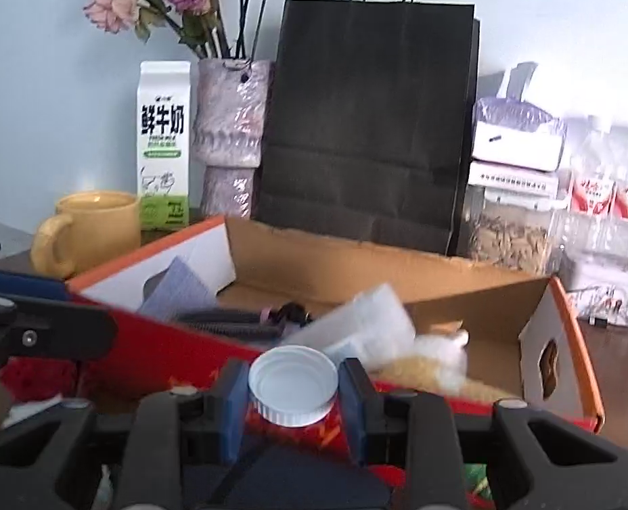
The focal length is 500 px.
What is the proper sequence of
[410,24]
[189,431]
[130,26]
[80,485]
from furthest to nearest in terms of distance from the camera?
1. [130,26]
2. [410,24]
3. [189,431]
4. [80,485]

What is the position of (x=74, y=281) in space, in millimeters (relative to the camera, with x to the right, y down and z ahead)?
(-160, 18, 310)

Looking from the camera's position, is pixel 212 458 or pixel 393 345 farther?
pixel 393 345

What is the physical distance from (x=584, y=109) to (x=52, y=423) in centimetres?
67.1

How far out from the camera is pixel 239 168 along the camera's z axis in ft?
2.218

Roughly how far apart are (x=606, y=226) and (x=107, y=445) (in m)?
0.625

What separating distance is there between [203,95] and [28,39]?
0.621 m

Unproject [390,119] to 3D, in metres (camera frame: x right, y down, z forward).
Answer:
(0.091, -0.160, 0.578)

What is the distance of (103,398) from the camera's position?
30.7 cm

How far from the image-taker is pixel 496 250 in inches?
21.68

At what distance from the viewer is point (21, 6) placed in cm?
91.4

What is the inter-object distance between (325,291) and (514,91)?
0.318 metres

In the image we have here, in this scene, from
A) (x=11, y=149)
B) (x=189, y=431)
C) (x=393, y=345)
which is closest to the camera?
(x=189, y=431)

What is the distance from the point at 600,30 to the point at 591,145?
6.21 inches

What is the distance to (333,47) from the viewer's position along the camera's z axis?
587 mm

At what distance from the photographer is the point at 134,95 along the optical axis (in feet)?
2.764

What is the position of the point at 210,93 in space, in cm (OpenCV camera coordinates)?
(-13.8, -21.7, 63.9)

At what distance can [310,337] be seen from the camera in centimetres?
30.9

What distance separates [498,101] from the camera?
1.621 feet

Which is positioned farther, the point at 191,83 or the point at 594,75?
the point at 191,83

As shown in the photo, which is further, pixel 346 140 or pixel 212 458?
pixel 346 140

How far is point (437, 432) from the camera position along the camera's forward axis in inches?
3.23

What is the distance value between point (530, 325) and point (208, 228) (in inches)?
12.28
